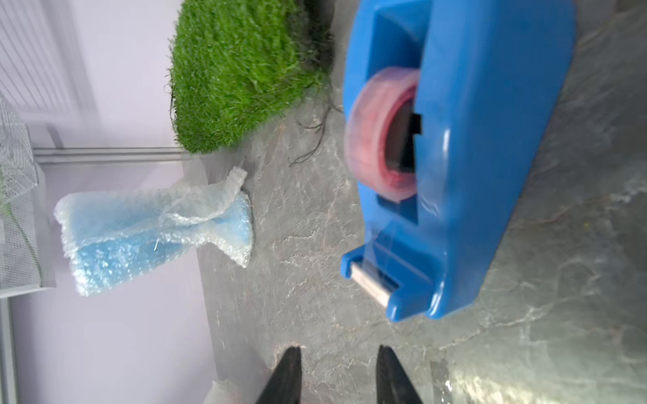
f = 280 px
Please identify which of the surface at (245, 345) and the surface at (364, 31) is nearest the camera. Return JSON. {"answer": "surface at (364, 31)"}
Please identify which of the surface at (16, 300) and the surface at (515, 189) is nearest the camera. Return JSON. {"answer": "surface at (515, 189)"}
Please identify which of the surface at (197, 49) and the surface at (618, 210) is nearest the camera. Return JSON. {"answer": "surface at (618, 210)"}
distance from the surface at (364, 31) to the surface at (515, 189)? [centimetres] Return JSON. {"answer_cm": 7.5}
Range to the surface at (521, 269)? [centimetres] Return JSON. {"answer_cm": 10.4}
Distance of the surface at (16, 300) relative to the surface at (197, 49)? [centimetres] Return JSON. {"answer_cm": 71.8}
